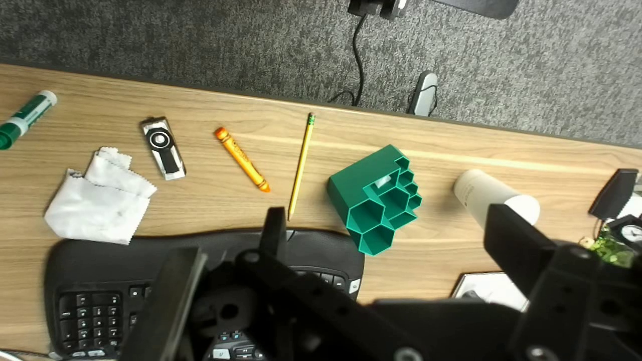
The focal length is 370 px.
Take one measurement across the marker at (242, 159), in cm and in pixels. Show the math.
Physical size: about 11.2 cm
Edges: (217, 129), (269, 191)
Size in pixels = sqrt((269 - 217)^2 + (191 - 129)^2) = 81 px
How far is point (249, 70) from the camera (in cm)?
115.3
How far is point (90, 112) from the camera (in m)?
0.42
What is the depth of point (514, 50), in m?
1.30
